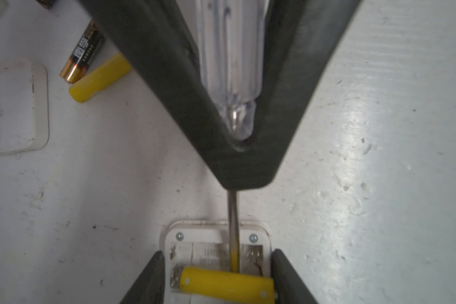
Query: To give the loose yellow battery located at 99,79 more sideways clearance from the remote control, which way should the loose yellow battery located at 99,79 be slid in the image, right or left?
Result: left
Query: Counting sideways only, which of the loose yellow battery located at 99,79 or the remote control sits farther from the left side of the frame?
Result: the remote control
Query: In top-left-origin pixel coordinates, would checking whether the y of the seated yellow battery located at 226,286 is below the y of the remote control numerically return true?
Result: no
